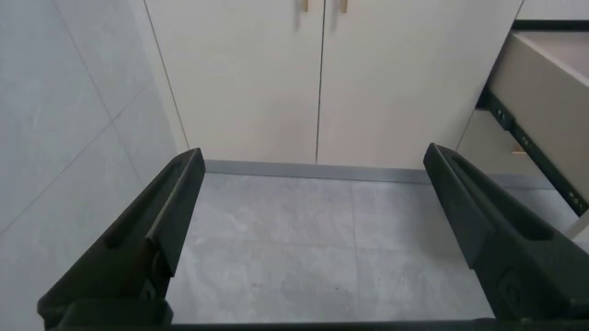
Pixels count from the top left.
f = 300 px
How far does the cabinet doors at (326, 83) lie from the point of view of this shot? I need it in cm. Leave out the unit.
76.1
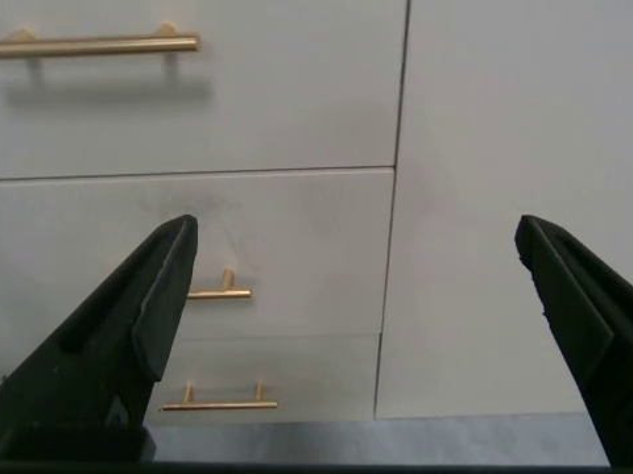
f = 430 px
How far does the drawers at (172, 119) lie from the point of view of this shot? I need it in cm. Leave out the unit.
29.6
